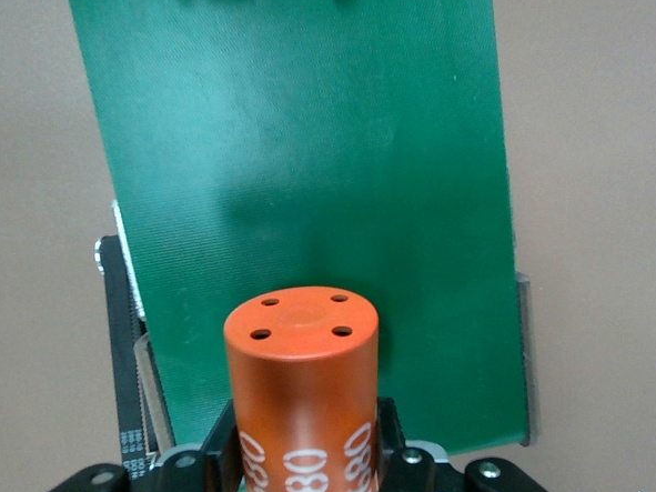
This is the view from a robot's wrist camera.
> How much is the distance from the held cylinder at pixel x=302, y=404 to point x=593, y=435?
About 24.0 cm.
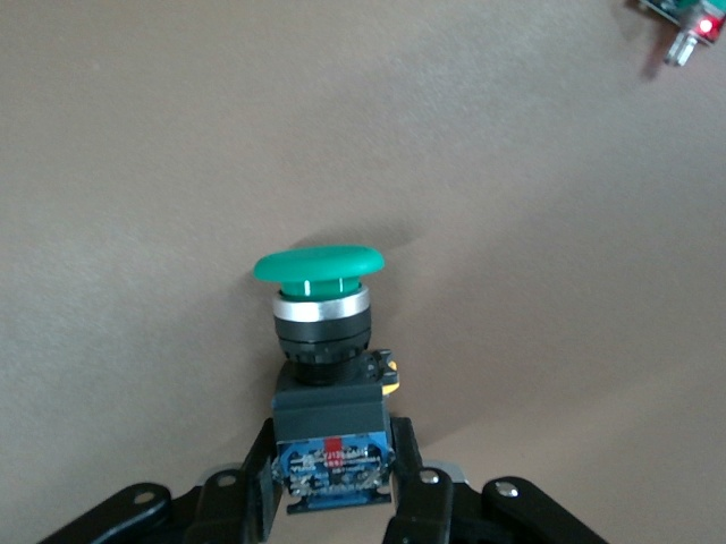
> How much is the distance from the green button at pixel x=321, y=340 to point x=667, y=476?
About 15.9 cm.
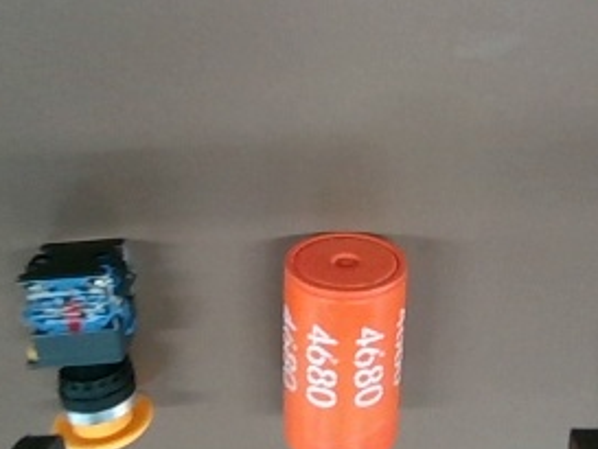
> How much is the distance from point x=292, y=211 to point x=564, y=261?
About 11.3 cm.
